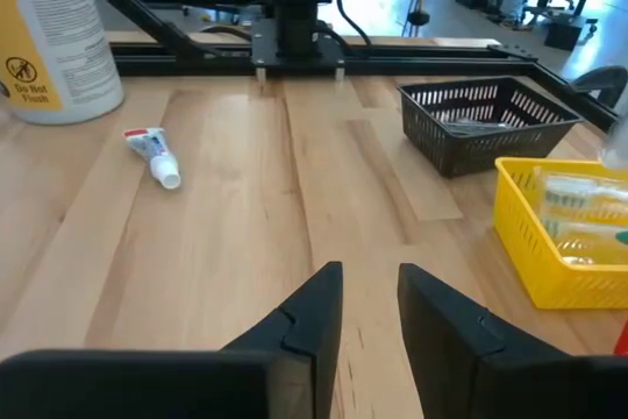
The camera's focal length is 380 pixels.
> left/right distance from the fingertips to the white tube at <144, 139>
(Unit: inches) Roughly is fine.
Best guess: 8 in left.
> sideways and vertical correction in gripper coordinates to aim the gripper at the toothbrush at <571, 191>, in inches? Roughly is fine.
Aligning the claw with the toothbrush at <571, 191> in the tool frame takes 6 in right and 1 in down.
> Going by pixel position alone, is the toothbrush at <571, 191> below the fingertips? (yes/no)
No.
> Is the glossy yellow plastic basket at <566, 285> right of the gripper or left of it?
For the glossy yellow plastic basket at <566, 285>, it's right.
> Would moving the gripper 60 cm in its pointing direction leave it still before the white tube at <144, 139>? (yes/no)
no
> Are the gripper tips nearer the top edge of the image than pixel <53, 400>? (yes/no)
Yes.
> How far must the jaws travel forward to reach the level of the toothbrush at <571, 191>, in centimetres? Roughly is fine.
About 17 cm along the axis.
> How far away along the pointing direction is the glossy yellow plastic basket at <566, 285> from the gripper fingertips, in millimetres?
100 mm along the approach axis.
